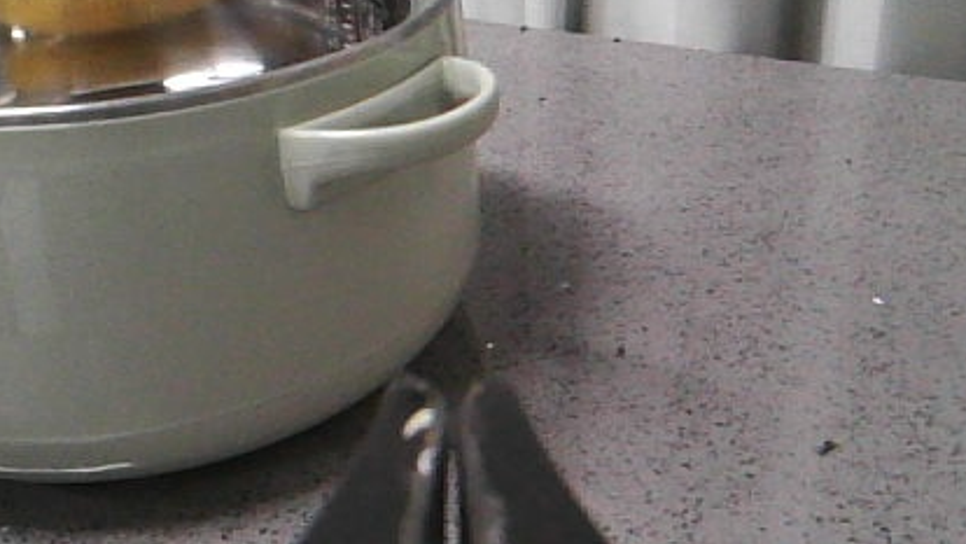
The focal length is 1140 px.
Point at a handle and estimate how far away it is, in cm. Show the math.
Pixel: (425, 113)
Endpoints: (286, 177), (496, 83)
Size in the image = √((496 - 286)² + (177 - 83)²) = 230 px
Actual size ≈ 6.6 cm
Depth = focal length · actual size / size in the image = 1140 · 6.6 / 230 = 32.7 cm
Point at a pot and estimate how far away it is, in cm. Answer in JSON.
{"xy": [103, 194], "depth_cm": 30.5}
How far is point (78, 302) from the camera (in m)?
0.316
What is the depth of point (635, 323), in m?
0.436
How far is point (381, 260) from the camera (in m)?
0.348
